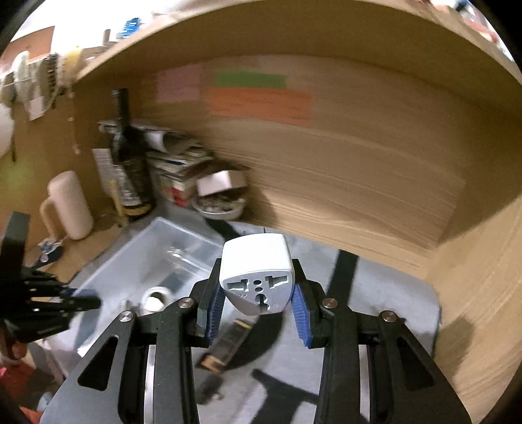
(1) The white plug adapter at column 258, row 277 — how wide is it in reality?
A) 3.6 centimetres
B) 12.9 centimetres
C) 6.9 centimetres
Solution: A)
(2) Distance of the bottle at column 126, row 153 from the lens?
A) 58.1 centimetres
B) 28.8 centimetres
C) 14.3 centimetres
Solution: B)
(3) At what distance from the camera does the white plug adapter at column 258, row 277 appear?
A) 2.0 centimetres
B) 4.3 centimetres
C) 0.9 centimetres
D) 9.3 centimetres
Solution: D)
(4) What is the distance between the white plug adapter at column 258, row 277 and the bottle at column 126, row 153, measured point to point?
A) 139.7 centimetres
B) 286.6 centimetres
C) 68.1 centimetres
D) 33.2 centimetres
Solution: D)
